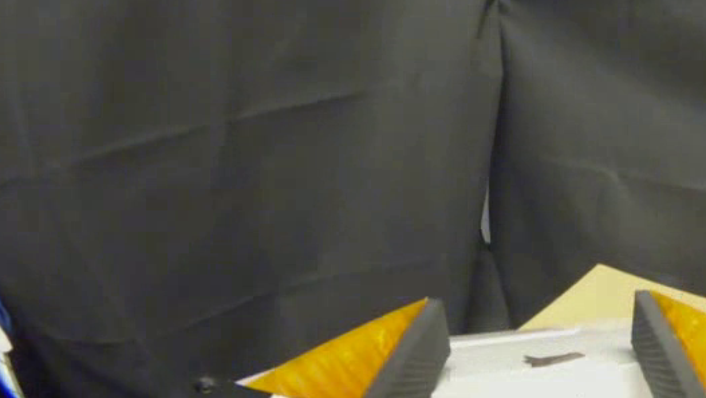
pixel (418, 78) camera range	30.9 in
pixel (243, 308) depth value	33.5 in
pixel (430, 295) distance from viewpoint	39.0 in
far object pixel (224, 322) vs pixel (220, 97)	pixel (224, 322)
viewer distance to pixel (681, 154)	22.1 in
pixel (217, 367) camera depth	34.5 in
